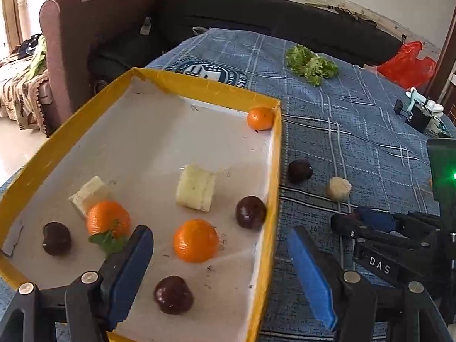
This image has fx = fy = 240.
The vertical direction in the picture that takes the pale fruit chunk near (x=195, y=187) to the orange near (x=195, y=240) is down.
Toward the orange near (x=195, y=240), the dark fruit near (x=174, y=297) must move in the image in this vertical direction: up.
